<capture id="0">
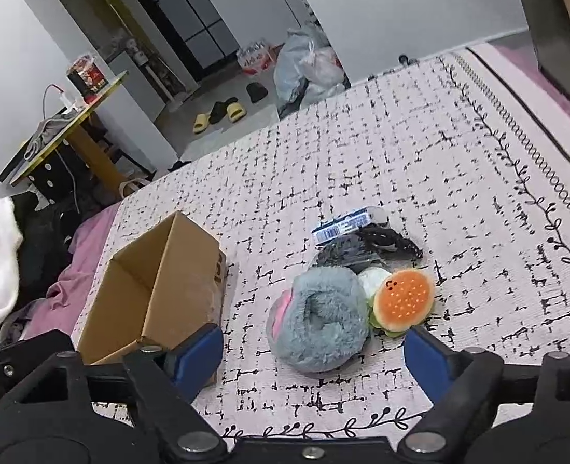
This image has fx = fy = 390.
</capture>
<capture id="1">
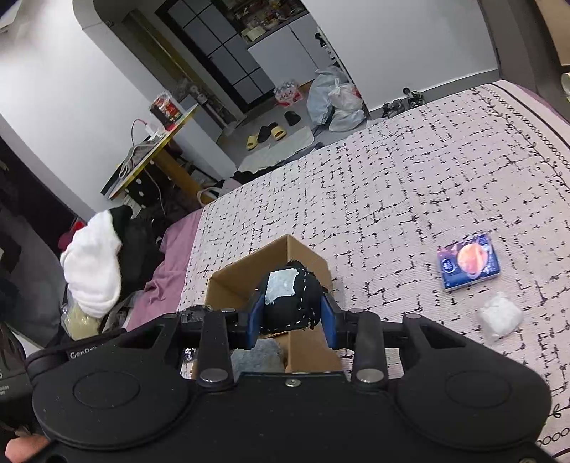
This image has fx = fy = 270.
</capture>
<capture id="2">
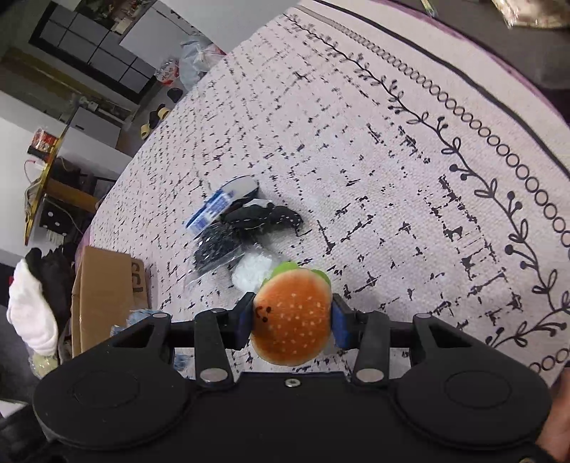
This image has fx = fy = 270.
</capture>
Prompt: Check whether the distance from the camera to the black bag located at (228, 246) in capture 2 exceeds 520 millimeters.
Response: No

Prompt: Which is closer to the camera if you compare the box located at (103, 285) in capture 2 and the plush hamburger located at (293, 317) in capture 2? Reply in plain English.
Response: The plush hamburger is closest.

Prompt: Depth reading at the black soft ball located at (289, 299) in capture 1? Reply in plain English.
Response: 122 millimeters or so.

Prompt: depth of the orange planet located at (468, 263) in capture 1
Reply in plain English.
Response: It's 250 millimeters away.

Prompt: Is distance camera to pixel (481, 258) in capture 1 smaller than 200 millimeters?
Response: No

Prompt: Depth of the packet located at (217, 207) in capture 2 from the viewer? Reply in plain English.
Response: About 232 millimeters from the camera.

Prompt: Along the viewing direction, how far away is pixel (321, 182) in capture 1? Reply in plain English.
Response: Roughly 541 millimeters from the viewpoint.

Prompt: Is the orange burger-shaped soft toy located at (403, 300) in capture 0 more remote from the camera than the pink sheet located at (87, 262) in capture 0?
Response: No

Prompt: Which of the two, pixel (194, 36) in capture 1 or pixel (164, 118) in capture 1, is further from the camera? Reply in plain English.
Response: Pixel (194, 36) in capture 1 is further.

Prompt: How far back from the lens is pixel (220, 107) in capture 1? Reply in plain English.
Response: Depth: 2959 millimeters.

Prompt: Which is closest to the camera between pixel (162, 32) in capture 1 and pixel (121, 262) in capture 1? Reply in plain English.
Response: Pixel (121, 262) in capture 1 is in front.

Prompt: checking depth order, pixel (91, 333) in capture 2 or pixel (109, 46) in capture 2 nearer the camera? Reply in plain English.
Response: Pixel (91, 333) in capture 2 is closer.

